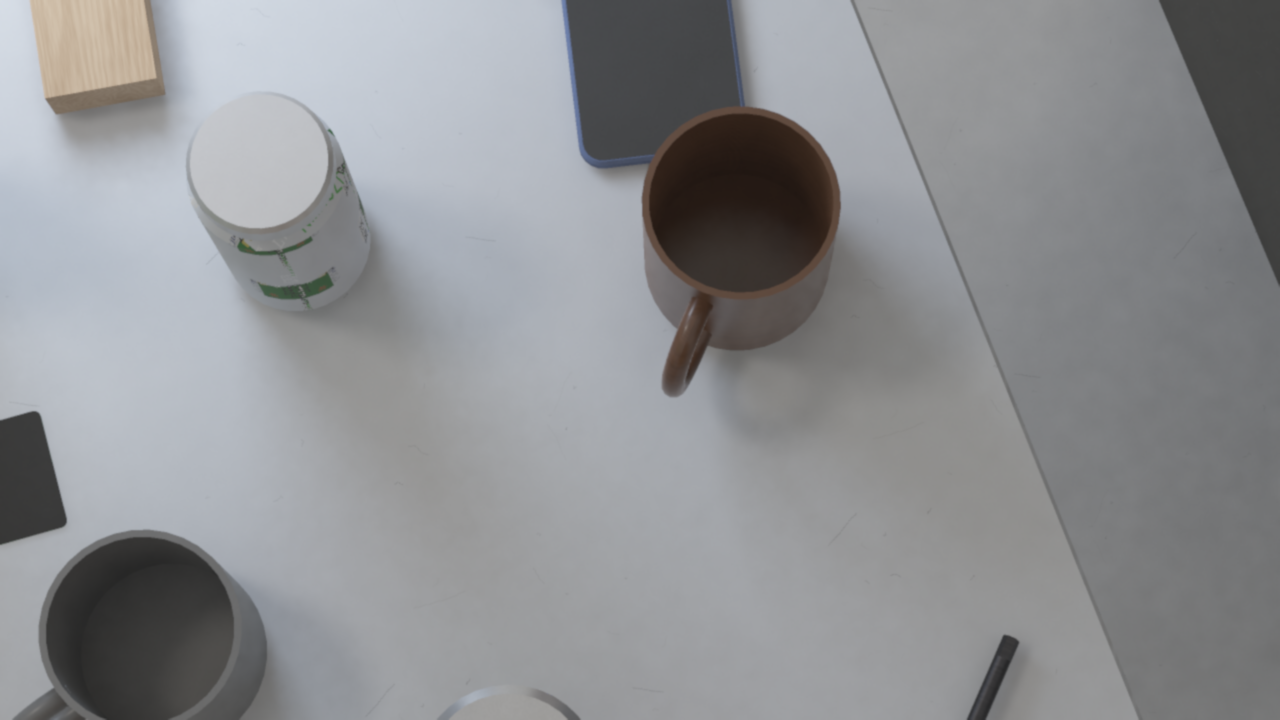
**Report the depth value at the mug at <736, 233>.
Options: 144 centimetres | 262 centimetres**
144 centimetres

**what is distance of the jar at <278, 200> to the camera
Options: 62 centimetres | 130 centimetres**
130 centimetres

**Is point <718, 53> further away from the camera than point <945, 211>?
Options: No | Yes**
No

**How far back from the lens is point <680, 69>?
Options: 145 centimetres | 292 centimetres | 589 centimetres**
145 centimetres

**Camera distance of point <262, 222>?
Options: 130 centimetres | 188 centimetres**
130 centimetres

**Measure the straight-line distance from point <718, 53> to the jar at <278, 200>.
Options: 12 centimetres | 24 centimetres**
24 centimetres

**If you measured straight from point <240, 181> to the mug at <736, 233> with a ruler, what would you get?
Options: 40 centimetres | 65 centimetres | 15 centimetres | 24 centimetres**
24 centimetres

